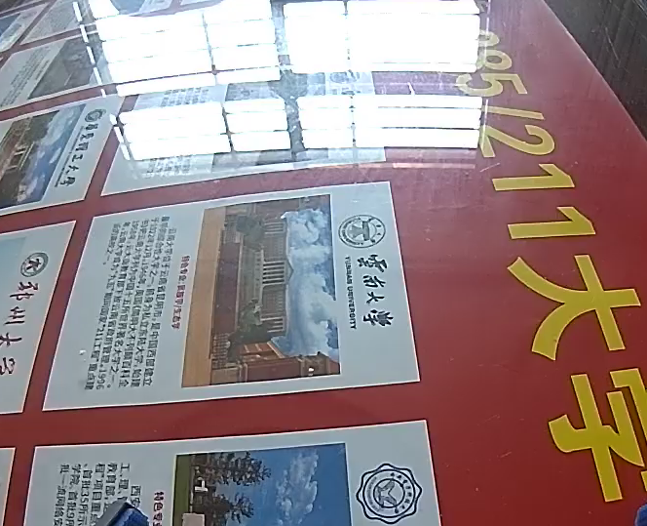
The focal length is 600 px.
Prompt: Which lies at the greater depth: the surface at (228,122) or the surface at (271,515)?
Response: It would be the surface at (228,122).

Prompt: How far off is the surface at (244,453) from whoever took this picture?
Response: It's about 12.7 centimetres away.

Prompt: Check whether the distance from the camera to the surface at (146,346) exceeds 7.7 centimetres. Reply YES or NO.
Response: YES

Prompt: I'd like the distance from the camera to the surface at (418,90).
Response: Maybe 21.9 centimetres.

